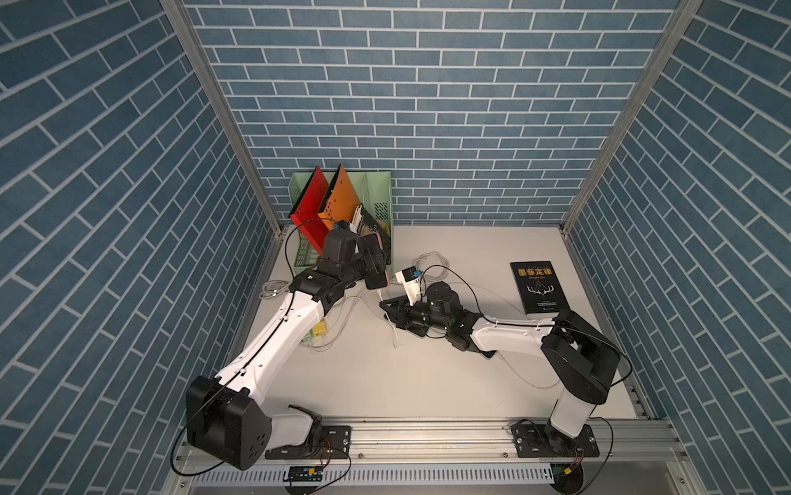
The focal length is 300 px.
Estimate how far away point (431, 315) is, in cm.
72.3
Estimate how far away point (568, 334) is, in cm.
53.6
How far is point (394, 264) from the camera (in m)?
1.111
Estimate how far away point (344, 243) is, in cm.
59.5
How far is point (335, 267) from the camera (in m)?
0.590
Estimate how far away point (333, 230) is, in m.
0.622
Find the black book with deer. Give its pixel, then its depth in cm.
(541, 276), 106.2 cm
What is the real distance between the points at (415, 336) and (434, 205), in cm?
52.4
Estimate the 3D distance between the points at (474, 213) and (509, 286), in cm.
33.2
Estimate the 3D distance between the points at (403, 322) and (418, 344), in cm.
22.7
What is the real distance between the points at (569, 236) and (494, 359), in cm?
68.5
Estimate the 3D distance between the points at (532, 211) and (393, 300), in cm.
74.9
